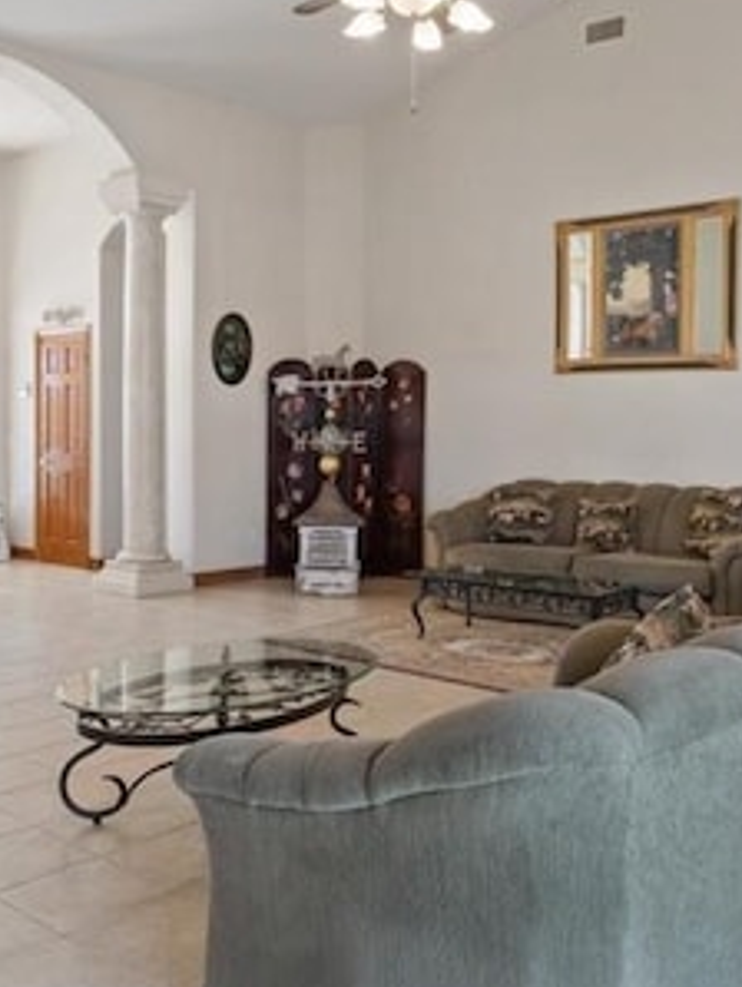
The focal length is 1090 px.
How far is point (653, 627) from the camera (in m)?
2.736
